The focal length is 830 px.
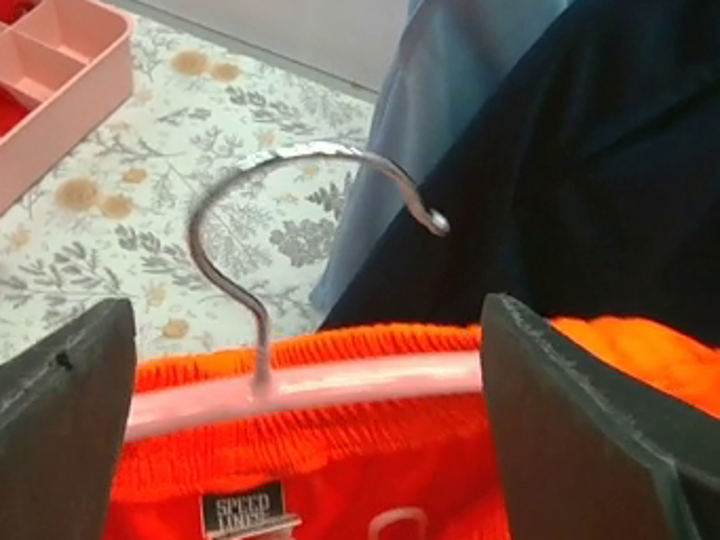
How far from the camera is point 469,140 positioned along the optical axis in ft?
1.224

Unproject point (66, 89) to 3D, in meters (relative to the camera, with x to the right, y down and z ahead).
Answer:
(-0.260, -0.160, 0.711)

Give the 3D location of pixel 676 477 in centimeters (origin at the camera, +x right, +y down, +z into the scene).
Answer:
(2.7, 1.8, 7.4)

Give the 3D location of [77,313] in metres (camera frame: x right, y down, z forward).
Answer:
(-0.236, 0.036, 0.684)

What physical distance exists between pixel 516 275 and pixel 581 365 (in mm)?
342

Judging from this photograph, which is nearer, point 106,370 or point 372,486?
point 106,370

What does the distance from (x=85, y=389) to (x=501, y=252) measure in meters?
0.333

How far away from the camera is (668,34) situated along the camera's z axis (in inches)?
12.60

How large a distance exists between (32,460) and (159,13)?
2.976 feet

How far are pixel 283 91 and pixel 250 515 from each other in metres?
0.642

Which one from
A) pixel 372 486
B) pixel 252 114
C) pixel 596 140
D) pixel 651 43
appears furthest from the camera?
pixel 252 114

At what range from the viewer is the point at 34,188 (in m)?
0.751

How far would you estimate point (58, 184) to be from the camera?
0.757 m

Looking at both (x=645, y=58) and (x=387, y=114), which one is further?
(x=387, y=114)

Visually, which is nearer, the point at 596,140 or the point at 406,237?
the point at 596,140

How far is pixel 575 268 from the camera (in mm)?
430

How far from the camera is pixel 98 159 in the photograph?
2.552 ft

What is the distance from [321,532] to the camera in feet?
0.926

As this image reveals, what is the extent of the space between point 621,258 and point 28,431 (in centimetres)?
35.8

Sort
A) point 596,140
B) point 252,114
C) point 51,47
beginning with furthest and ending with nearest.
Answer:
point 252,114, point 51,47, point 596,140

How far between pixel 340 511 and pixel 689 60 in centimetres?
21.7

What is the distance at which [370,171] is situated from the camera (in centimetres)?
49.6

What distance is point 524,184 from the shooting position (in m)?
0.390
